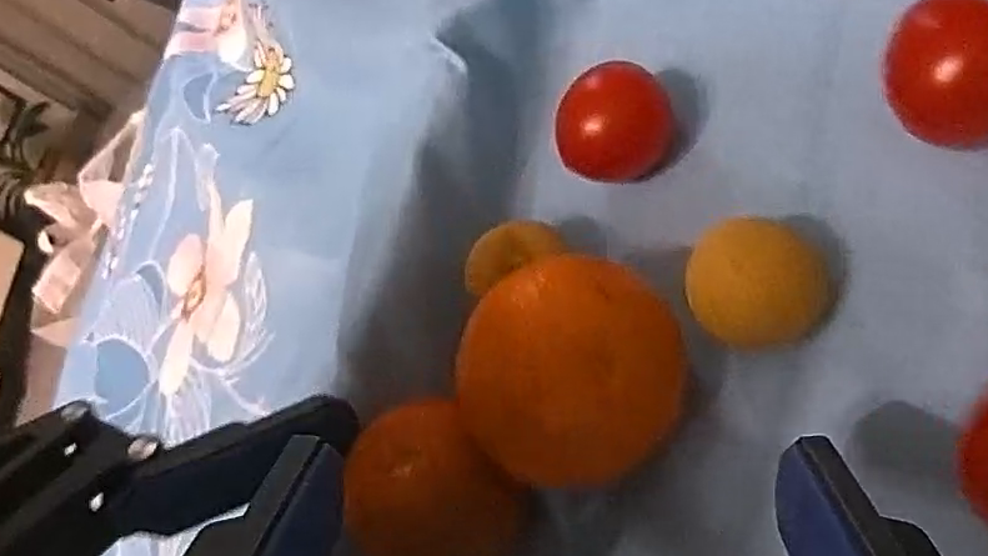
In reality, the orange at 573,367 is 4.5 cm wide.
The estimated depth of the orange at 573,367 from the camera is 13.6 cm.
